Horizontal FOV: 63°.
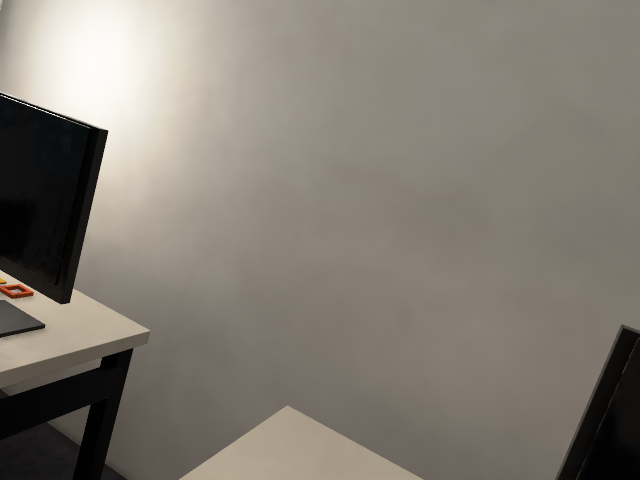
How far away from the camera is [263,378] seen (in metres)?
1.74

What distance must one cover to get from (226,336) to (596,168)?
123.2cm

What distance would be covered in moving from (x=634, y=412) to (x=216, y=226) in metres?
1.37

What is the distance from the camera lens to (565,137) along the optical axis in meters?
1.33

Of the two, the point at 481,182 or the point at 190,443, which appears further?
the point at 190,443

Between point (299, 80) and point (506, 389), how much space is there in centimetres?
109.2

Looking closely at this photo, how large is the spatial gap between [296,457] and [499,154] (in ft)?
3.03

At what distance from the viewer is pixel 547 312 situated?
1.36 metres

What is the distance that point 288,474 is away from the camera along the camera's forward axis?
3.697ft

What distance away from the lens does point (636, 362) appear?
0.70m

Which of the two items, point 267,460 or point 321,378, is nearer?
point 267,460

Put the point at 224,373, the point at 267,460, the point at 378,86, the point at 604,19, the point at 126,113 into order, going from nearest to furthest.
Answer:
the point at 267,460
the point at 604,19
the point at 378,86
the point at 224,373
the point at 126,113

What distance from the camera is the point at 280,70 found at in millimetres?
1666

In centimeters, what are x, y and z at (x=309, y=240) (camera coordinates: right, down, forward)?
(-3.3, 0.2, 164.6)

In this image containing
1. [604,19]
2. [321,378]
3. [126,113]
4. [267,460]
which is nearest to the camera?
[267,460]

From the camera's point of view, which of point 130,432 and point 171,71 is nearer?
point 171,71

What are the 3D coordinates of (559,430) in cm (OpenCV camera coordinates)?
(62.5, 49.7, 136.4)

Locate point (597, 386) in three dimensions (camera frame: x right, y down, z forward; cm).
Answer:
(38.9, 20.5, 73.3)

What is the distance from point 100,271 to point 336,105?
113.3 centimetres

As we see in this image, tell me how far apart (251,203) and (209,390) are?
0.68m

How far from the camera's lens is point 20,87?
85.75 inches

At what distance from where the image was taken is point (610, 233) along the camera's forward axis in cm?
129.8

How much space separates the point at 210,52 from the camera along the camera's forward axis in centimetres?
177.5
